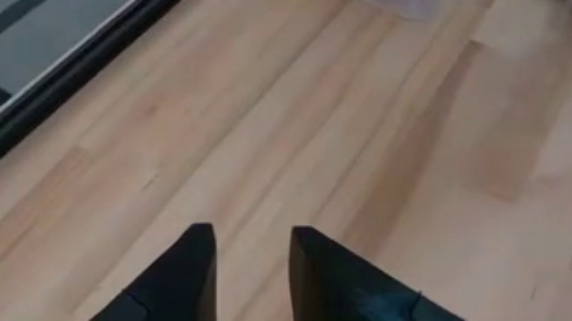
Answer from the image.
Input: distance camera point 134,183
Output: 411 mm
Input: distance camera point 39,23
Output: 1736 mm
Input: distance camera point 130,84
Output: 467 mm
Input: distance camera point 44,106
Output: 428 mm
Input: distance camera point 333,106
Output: 475 mm
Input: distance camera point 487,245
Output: 414 mm
